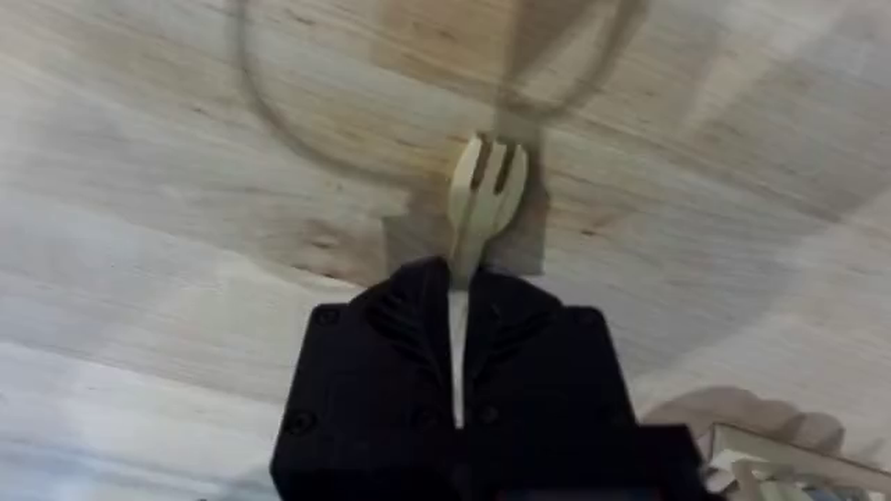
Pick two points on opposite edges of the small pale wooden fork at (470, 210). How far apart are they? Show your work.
Actual size ≈ 2.5 cm
Edges: (448, 203), (509, 224)
Size in pixels = √((509 − 448)² + (224 − 203)²) = 65 px
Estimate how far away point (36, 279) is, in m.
0.218
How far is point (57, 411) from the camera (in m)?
0.270
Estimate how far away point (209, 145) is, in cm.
18.1
